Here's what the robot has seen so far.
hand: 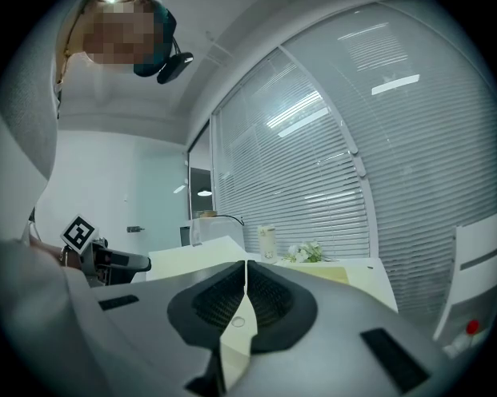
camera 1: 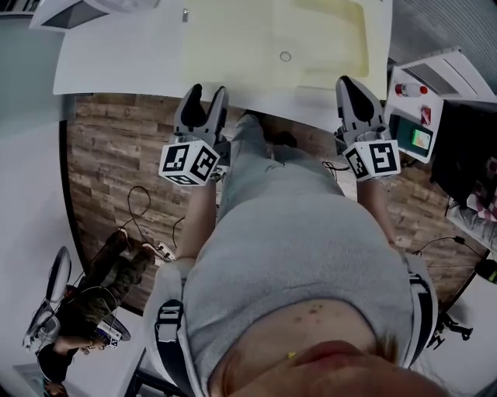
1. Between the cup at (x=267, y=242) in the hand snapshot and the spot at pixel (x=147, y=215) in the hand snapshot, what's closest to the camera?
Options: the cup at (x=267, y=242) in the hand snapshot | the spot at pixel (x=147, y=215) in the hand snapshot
the cup at (x=267, y=242) in the hand snapshot
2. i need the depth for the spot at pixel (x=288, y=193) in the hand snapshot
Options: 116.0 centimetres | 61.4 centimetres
61.4 centimetres
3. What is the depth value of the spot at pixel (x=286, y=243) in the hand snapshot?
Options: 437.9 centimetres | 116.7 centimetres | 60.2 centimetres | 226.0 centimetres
60.2 centimetres
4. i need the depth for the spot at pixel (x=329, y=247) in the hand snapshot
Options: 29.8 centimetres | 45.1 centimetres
45.1 centimetres
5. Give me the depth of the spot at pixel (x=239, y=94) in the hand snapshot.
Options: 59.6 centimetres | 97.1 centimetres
97.1 centimetres
